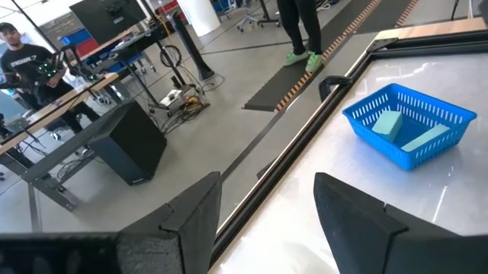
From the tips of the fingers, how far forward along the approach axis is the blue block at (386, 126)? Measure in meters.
In the pointing direction, the distance still to close between the jaws and the blue block at (386, 126) is 0.30 m.
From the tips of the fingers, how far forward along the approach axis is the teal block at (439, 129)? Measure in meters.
In the pointing direction, the distance still to close between the jaws and the teal block at (439, 129) is 0.26 m.
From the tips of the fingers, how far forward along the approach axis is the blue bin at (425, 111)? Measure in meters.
In the pointing direction, the distance still to close between the jaws and the blue bin at (425, 111) is 0.30 m.
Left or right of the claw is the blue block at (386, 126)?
Aligning the TCP with the blue block at (386, 126) requires a shift to the right.
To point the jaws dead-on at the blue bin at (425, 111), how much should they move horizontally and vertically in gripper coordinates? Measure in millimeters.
The in-plane displacement from the gripper axis to the blue bin at (425, 111) amounts to 286 mm right and 39 mm down.
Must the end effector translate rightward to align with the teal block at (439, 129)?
yes
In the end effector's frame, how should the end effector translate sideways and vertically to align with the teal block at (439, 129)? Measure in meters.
The sideways and vertical offset from the gripper's axis to the teal block at (439, 129) is 0.28 m right and 0.06 m down.
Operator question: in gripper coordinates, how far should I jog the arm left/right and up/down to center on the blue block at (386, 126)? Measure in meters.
The sideways and vertical offset from the gripper's axis to the blue block at (386, 126) is 0.23 m right and 0.07 m down.
